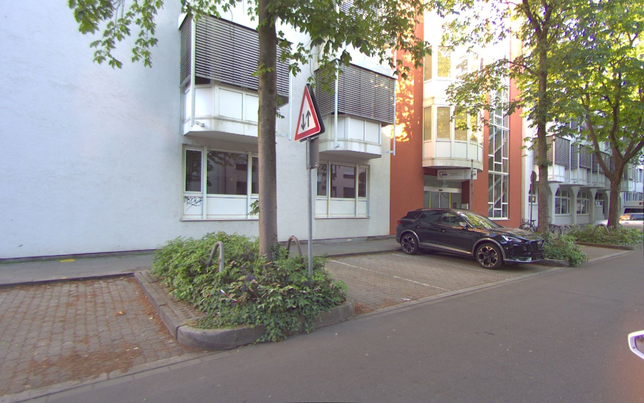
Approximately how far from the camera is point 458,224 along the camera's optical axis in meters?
9.65

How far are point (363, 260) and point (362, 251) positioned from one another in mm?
1252

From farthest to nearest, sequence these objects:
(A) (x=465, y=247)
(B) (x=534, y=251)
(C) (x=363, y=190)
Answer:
(C) (x=363, y=190) → (A) (x=465, y=247) → (B) (x=534, y=251)

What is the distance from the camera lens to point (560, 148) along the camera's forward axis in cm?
2337

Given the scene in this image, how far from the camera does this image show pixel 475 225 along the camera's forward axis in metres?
9.28

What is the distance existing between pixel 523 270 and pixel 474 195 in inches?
467

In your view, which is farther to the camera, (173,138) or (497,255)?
(173,138)

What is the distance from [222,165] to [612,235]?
57.9ft

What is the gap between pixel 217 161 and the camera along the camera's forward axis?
46.3 ft

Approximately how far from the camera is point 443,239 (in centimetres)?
983

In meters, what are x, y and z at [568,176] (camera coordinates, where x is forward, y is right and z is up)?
(25.60, 18.93, 2.07)

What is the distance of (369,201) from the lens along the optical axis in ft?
45.8

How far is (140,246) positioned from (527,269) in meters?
10.3

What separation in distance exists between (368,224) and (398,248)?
102 inches

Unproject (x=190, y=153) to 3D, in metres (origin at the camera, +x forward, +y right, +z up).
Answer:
(13.42, -5.46, 1.94)

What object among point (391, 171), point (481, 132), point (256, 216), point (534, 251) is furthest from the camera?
point (481, 132)

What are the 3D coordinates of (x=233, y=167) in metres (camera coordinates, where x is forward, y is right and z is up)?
(14.16, -3.91, 1.50)

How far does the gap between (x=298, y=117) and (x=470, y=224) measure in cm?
666

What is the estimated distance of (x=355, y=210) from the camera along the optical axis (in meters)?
13.5

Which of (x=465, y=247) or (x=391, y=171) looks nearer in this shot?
(x=465, y=247)

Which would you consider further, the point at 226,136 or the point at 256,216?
the point at 226,136

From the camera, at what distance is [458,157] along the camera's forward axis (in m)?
16.1

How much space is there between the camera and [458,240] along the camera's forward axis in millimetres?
9481
